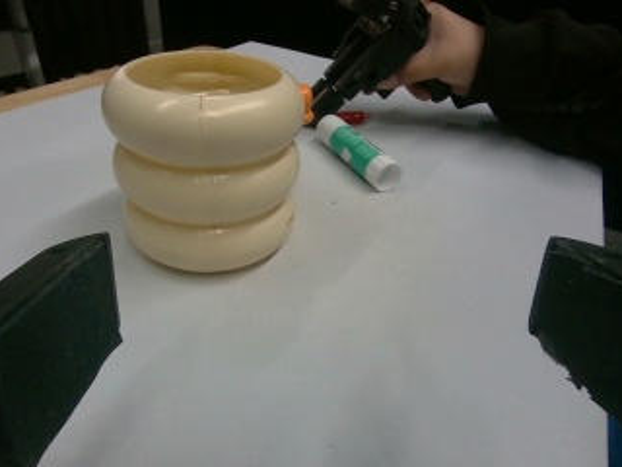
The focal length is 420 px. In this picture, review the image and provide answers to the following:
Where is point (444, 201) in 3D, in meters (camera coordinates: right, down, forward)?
(0.102, -0.025, 0.332)

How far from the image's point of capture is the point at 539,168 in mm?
397

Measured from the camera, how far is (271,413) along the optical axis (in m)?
0.174

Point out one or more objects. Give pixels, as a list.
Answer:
- cream ring holder [201, 156]

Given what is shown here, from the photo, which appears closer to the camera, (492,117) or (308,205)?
(308,205)

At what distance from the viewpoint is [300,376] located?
19.0 cm

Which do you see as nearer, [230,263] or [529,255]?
[230,263]

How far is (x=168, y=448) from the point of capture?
158 mm

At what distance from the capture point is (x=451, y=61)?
0.390m

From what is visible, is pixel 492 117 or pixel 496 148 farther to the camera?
pixel 492 117

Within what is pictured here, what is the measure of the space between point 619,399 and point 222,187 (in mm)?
167

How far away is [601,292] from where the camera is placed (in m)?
0.074

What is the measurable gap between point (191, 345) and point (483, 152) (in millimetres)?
336

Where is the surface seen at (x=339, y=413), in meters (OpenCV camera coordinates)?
(0.012, 0.076, 0.178)

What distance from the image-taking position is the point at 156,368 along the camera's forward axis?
18.4 cm

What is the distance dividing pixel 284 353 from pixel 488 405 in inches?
3.68

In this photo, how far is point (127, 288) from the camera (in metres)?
0.220

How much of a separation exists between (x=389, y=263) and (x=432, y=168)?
5.76 inches
